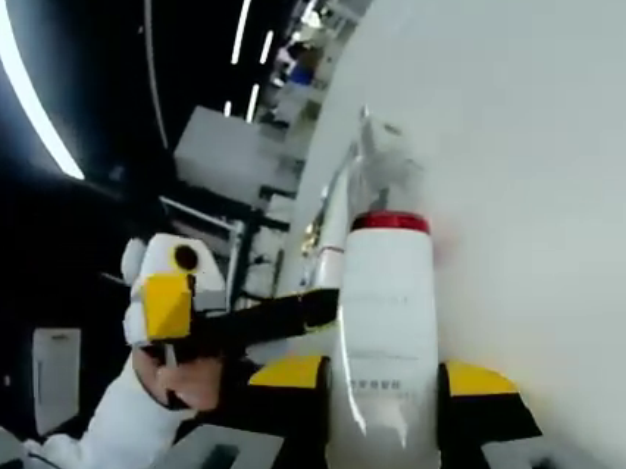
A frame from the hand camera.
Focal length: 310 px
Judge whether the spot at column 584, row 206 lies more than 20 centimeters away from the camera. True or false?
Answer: false
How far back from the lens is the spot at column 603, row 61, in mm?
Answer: Close to 73 millimeters.
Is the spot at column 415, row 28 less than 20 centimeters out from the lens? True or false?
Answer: false
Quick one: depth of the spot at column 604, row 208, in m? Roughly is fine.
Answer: That's 0.07 meters.
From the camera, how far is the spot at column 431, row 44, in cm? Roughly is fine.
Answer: Roughly 27 centimeters.
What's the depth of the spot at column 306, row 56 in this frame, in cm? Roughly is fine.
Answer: I'd say 265 centimeters.
